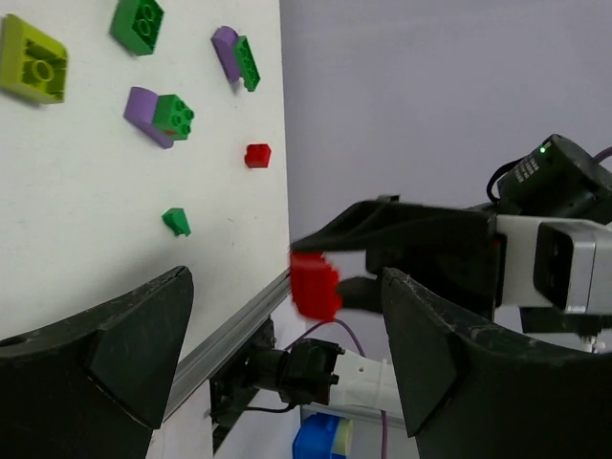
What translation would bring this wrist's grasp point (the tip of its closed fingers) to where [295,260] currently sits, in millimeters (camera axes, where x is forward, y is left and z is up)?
(74, -4, 0)

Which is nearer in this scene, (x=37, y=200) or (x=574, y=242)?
(x=574, y=242)

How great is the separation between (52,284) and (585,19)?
80.3 centimetres

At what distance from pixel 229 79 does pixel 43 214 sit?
0.323 metres

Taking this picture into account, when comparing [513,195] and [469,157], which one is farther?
[469,157]

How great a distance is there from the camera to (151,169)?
380 mm

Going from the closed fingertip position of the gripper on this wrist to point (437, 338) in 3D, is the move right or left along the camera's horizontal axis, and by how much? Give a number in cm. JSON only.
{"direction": "right", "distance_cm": 3.8}

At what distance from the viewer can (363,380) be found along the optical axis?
1.678 feet

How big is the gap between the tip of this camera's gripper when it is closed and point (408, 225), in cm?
11.3

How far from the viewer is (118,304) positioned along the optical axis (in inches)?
3.99

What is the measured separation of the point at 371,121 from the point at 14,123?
594 millimetres

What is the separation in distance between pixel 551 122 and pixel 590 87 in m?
0.072

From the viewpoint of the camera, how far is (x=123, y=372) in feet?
0.304

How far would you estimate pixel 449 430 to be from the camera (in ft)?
0.265

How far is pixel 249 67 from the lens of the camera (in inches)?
19.86

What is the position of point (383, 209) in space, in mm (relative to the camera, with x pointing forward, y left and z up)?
(263, -60, 16)

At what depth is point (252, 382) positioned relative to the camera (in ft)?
1.866

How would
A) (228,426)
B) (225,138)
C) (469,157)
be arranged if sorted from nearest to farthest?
1. (225,138)
2. (228,426)
3. (469,157)

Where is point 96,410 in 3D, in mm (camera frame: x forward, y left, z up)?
(80, 44, -38)

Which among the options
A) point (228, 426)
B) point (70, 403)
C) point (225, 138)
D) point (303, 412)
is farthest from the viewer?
point (303, 412)

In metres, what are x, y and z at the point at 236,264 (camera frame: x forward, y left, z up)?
(0.564, 0.093, -0.047)

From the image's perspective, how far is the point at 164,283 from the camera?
121mm

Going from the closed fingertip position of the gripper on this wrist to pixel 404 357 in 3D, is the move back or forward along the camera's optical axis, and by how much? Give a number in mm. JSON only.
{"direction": "back", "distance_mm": 33}

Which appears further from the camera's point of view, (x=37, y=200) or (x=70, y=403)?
(x=37, y=200)

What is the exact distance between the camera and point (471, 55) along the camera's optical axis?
64.7cm

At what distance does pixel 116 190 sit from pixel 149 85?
11.4 centimetres

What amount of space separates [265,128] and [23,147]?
0.418 meters
